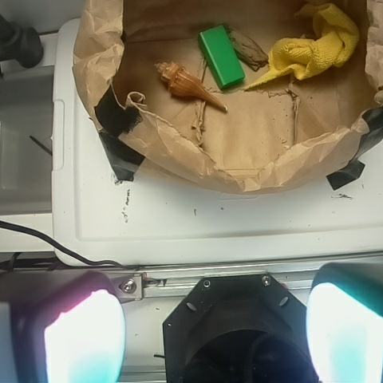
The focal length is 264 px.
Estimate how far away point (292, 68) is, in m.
0.27
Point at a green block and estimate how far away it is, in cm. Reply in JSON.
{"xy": [221, 56], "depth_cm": 27.7}
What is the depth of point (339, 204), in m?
0.28
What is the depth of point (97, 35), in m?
0.19
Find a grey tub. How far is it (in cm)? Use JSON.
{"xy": [1, 152], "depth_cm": 38.2}
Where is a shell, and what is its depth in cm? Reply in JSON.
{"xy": [186, 84], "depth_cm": 26.4}
